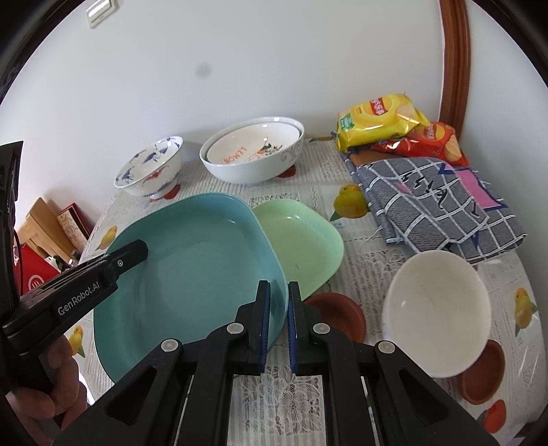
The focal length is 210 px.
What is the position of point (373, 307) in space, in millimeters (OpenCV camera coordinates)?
(102, 79, 203)

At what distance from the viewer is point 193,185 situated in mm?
404

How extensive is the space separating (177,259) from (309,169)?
0.289 m

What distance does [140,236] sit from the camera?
0.157 m

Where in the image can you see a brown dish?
(482, 373)

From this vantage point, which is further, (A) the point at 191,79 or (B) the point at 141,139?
(B) the point at 141,139

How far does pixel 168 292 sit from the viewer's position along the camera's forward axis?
0.143m

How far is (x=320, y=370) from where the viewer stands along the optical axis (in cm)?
6.4

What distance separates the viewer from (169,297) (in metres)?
0.141

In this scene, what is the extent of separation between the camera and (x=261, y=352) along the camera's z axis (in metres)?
0.068

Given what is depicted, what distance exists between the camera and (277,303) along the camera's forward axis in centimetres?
11.2

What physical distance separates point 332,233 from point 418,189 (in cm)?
15.2

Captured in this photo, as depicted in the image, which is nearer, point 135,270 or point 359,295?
point 135,270

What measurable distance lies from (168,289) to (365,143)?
0.383m

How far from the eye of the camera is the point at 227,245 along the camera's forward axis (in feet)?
0.493

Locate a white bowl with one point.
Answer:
(438, 316)

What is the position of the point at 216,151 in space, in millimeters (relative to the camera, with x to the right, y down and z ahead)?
(-123, -165, 387)

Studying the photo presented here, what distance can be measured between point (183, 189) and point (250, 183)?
154 millimetres

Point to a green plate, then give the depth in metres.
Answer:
(301, 239), 0.272 metres
